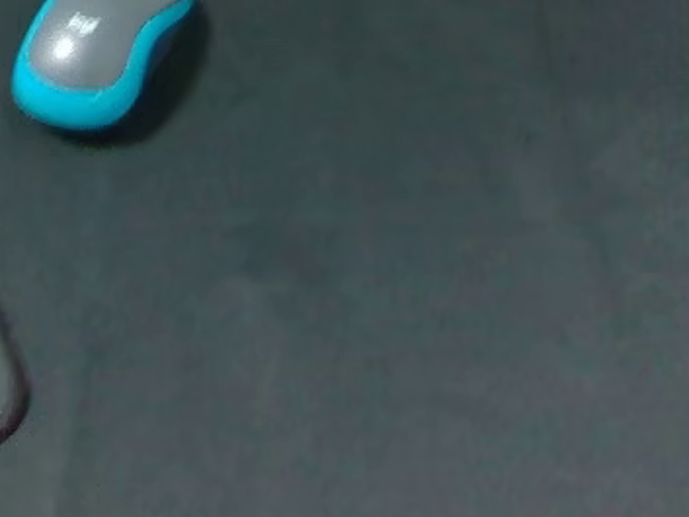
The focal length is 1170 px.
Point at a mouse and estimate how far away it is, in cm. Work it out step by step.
Pixel: (104, 26)
Endpoints: (41, 6), (149, 72)
Size in the image = sqrt((149 - 41)^2 + (72 - 6)^2) = 127 px
Physical size ≈ 5.4 cm
Depth = focal length * physical size / size in the image = 1170 * 5.4 / 127 = 49.7 cm
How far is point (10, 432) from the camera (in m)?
0.425
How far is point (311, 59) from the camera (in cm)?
53.4
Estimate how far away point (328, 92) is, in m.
0.522
